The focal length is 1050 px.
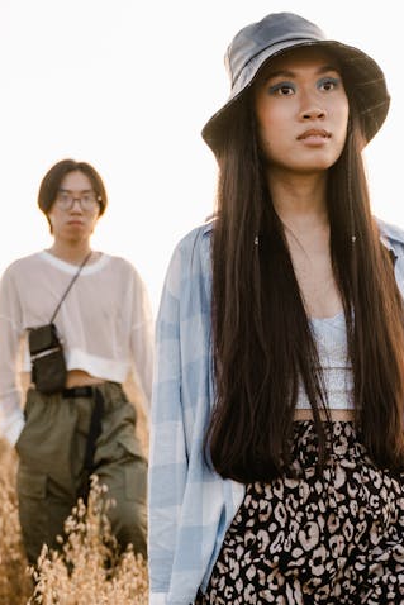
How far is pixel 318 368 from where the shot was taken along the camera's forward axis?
2429 mm

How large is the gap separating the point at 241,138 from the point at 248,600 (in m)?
1.11

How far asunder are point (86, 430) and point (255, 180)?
2.63 m

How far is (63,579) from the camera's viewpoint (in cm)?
353

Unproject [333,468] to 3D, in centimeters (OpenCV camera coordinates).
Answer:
(30, 38, 239)

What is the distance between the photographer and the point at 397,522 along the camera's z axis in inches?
94.9

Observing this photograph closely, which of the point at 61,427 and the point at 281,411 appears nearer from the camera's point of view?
the point at 281,411

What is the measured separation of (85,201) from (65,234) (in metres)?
0.19

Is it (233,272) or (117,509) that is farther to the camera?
(117,509)

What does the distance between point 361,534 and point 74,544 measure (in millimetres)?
2031

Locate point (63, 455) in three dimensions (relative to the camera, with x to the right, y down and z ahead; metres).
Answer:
(-0.65, 0.72, 4.87)

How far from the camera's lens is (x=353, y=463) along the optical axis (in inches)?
94.9

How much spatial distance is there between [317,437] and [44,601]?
1438mm

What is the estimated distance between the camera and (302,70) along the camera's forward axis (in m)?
2.60

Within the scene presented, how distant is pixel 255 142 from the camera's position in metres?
2.64

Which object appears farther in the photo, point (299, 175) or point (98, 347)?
point (98, 347)

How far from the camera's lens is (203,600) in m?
2.41

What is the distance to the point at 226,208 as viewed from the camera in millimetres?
2593

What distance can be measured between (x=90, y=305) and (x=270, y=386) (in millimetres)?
2784

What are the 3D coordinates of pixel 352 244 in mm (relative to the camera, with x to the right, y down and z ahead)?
(360, -137, 2587)

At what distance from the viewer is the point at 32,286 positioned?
5.08m
